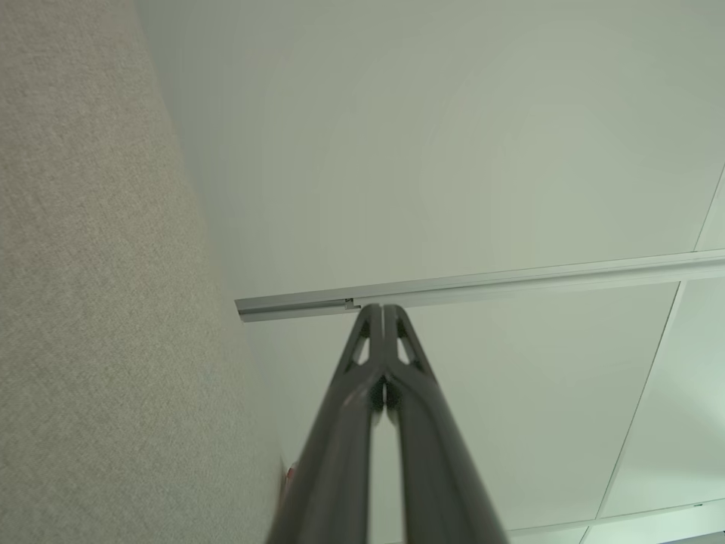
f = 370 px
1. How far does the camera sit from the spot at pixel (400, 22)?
Around 17.8 inches.
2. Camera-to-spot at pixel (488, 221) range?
It's about 22.9 inches away.
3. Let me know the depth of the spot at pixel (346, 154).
The depth is 20.8 inches.
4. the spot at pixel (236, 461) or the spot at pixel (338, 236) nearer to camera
That's the spot at pixel (236, 461).
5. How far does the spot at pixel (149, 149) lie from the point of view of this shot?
The camera is 11.5 inches from the spot at pixel (149, 149).
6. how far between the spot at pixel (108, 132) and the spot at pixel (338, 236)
Roughly 14.7 inches.
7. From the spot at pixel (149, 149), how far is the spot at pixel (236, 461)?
~11.9 inches
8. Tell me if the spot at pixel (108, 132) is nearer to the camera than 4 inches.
No
